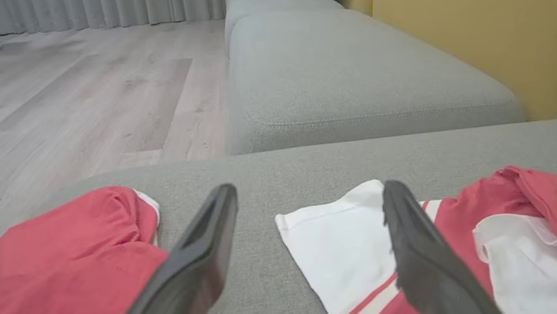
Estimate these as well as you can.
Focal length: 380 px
| farther from camera (the spot at <487, 14> vs the spot at <7, 37>) | the spot at <7, 37> |
| more distant of the spot at <541, 203> / the yellow backrest at <552, 0> | the yellow backrest at <552, 0> |
| the spot at <103, 122> or the spot at <523, 29> nearer camera | the spot at <523, 29> |
